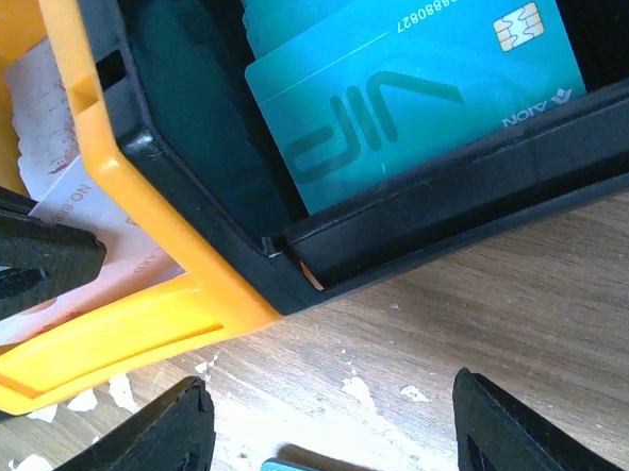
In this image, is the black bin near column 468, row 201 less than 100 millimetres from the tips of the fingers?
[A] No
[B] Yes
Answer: B
